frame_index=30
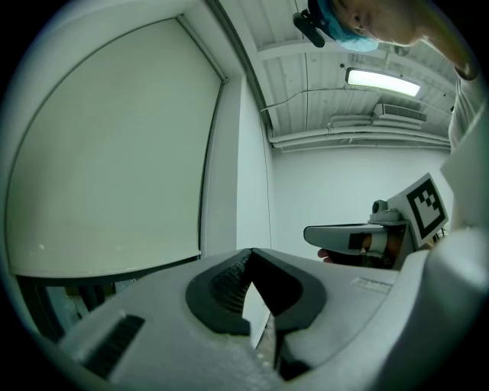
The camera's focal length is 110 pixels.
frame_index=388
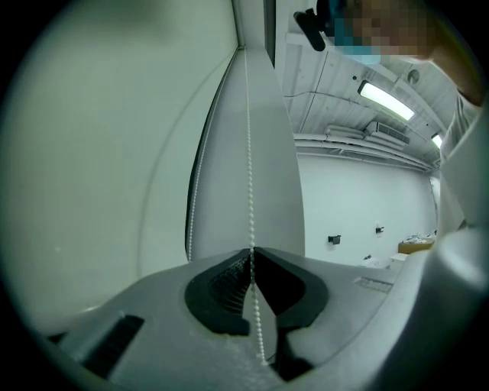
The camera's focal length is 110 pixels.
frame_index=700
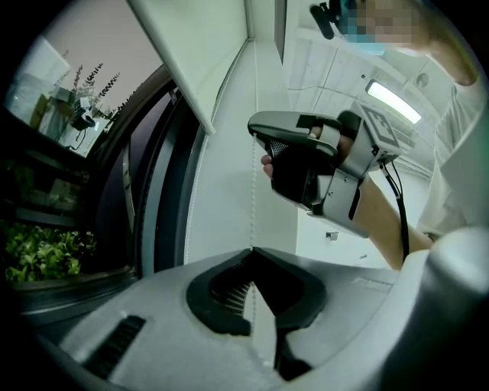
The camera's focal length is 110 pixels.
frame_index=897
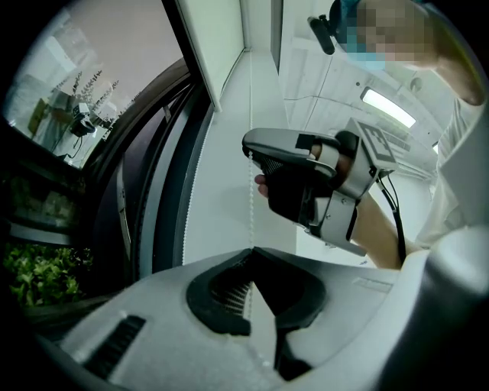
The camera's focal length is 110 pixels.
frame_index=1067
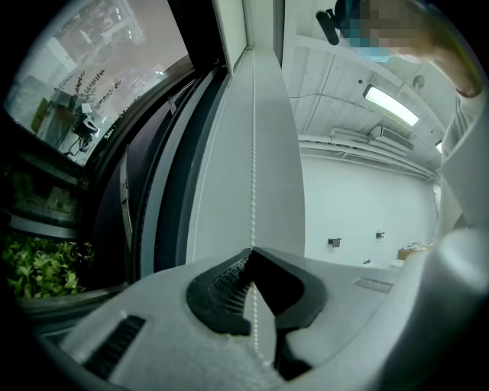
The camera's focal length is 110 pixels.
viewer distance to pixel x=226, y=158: 25.7cm
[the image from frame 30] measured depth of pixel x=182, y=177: 48.7cm
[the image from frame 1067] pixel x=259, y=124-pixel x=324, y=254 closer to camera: pixel x=259, y=124
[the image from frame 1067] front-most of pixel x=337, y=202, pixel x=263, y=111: pixel x=263, y=111
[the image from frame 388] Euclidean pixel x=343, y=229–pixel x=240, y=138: 205.7cm
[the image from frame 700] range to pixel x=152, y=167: 17.7cm
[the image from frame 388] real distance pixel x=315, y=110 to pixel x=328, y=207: 147.2cm
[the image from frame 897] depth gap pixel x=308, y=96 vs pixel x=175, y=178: 85.6cm
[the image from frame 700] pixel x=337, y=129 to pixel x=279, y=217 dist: 17.2cm
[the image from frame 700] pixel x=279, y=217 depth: 21.7cm
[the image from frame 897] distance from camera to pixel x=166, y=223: 19.9cm
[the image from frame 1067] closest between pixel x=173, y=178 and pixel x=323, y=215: pixel x=173, y=178
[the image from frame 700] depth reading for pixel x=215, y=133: 27.0cm
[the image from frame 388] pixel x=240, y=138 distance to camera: 26.7cm
